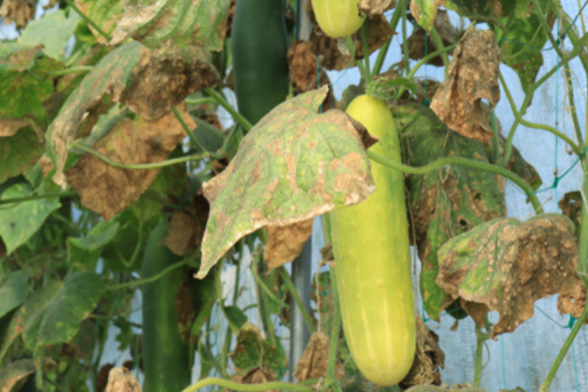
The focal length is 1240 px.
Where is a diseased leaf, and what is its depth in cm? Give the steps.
Pixel: (442, 194)
Edges: (429, 109), (438, 316)
Size in pixels = sqrt((438 - 429)**2 + (316 - 109)**2) = 207 px
Actual size ~ 19.1 cm
Depth = focal length * actual size / size in pixels = 1240 * 19.1 / 207 = 114.4 cm
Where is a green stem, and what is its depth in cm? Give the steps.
Pixel: (464, 163)
Edges: (367, 152), (536, 196)
Size in pixels = sqrt((536 - 367)**2 + (196 - 152)**2) = 175 px
Actual size ~ 14.8 cm
Depth = focal length * actual size / size in pixels = 1240 * 14.8 / 175 = 104.9 cm
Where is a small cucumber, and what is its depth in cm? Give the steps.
Pixel: (377, 261)
Edges: (372, 98), (380, 384)
Size in pixels = sqrt((380 - 372)**2 + (384 - 98)**2) = 286 px
Actual size ~ 24.3 cm
Depth = focal length * actual size / size in pixels = 1240 * 24.3 / 286 = 105.4 cm
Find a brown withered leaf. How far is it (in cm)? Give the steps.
Pixel: (287, 173)
Edges: (198, 273), (357, 122)
Size in pixels = sqrt((357 - 198)**2 + (273 - 122)**2) = 219 px
Actual size ~ 15.3 cm
Depth = focal length * actual size / size in pixels = 1240 * 15.3 / 219 = 86.6 cm
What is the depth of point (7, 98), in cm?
140.4
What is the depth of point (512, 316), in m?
1.001
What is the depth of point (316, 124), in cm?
87.7
